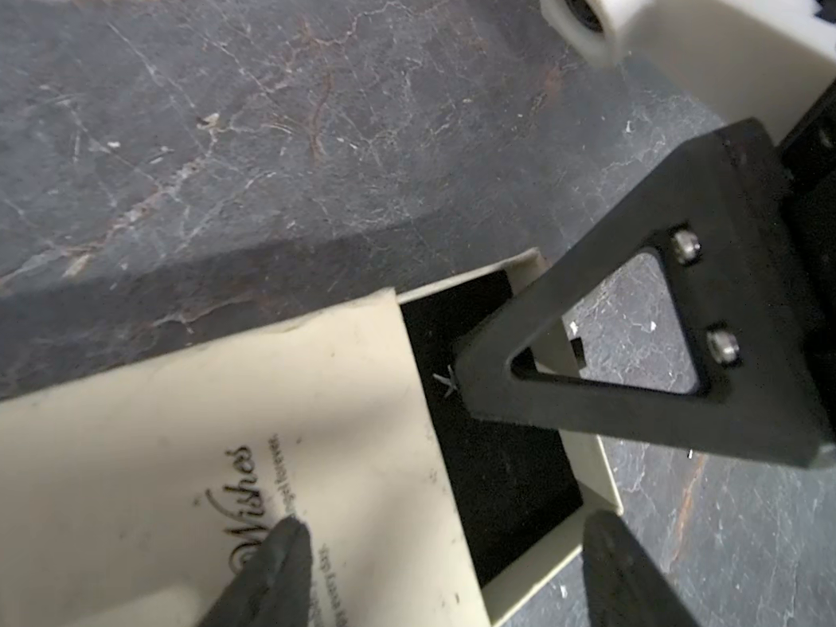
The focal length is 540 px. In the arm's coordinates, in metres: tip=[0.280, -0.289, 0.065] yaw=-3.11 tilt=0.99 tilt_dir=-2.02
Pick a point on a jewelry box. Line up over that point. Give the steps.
Jewelry box: pixel (170, 488)
Spot straight below the gripper: (392, 539)
Gap right in the image ≈ -0.043 m
Gap up in the image ≈ 0.010 m
Image right, in the arm's axes = (cos(yaw), sin(yaw)) = (cos(-3.11), sin(-3.11)) = (-1.000, -0.032)
Image up, in the arm's axes = (-sin(yaw), cos(yaw)) = (0.032, -1.000)
Move = gap right * image right + gap up * image up = -0.043 * (-1.000, -0.032) + 0.010 * (0.032, -1.000) = (0.043, -0.009) m
New position = tip + move = (0.280, -0.289) + (0.043, -0.009) = (0.323, -0.298) m
Length of the move = sqrt(0.043^2 + (-0.009)^2) = 0.044 m
Lined up before moving (within 0.02 m)? 0.044 >= 0.02, so no
